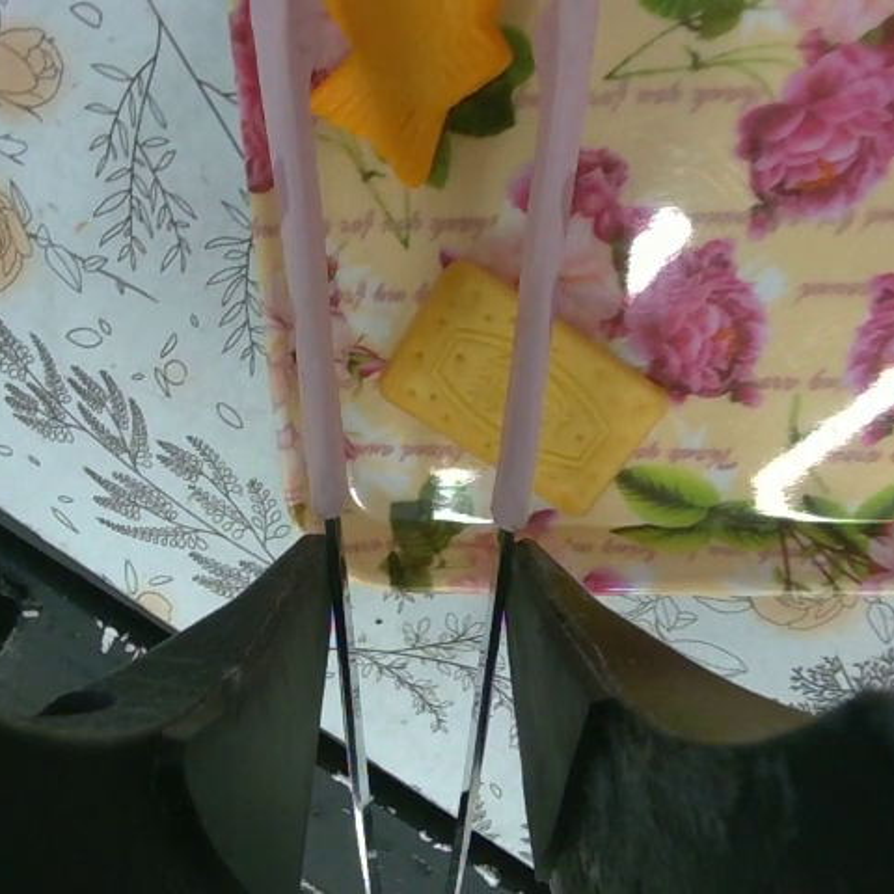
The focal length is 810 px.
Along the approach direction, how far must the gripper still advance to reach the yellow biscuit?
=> Approximately 44 mm.
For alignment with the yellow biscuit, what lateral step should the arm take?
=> 6 mm right.
